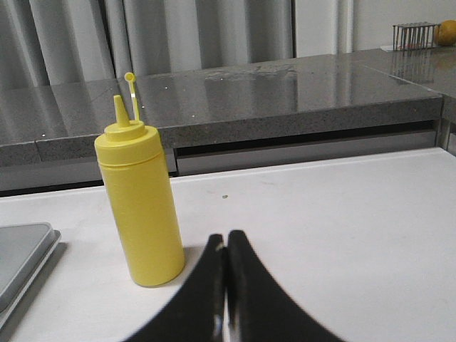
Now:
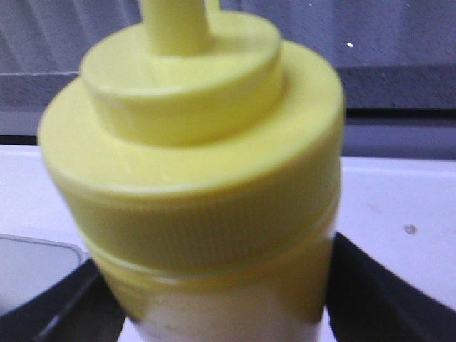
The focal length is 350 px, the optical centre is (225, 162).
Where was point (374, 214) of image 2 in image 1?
[210, 195]
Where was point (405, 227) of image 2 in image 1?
[222, 196]
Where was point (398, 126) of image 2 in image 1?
[223, 154]
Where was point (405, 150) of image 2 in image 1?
[229, 167]
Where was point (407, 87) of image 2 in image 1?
[218, 133]
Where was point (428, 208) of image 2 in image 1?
[235, 188]
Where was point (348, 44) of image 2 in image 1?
[191, 115]
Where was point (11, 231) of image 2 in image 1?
out of view
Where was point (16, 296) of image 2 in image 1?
[18, 243]
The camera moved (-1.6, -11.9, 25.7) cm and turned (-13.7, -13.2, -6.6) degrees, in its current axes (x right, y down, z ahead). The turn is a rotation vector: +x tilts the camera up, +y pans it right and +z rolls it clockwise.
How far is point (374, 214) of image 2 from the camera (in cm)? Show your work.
Match in image 1: (210, 195)
Lens distortion: small
Corrected for the turn = (210, 195) rotated by (13.7, 13.2, 6.6) degrees = (293, 113)
Disparity in y = 113 - 214 = -101 px
Pixels from centre = 113 - 162 = -49 px
Depth = (focal length * move down - pixels from centre * move ahead) / disparity = (350 * (-11.9) - (-49) * 25.7) / (-101) = (-4165 - (-1259.3)) / (-101) = -2905.7 / (-101) = 28.8 cm
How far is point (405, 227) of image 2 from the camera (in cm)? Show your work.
Match in image 1: (222, 196)
Lens distortion: small
Corrected for the turn = (222, 196) rotated by (13.7, 13.2, 6.6) degrees = (305, 116)
Disparity in y = 116 - 227 = -111 px
Pixels from centre = 116 - 162 = -46 px
Depth = (focal length * move down - pixels from centre * move ahead) / disparity = (350 * (-11.9) - (-46) * 25.7) / (-111) = (-4165 - (-1182.2)) / (-111) = -2982.8 / (-111) = 26.9 cm
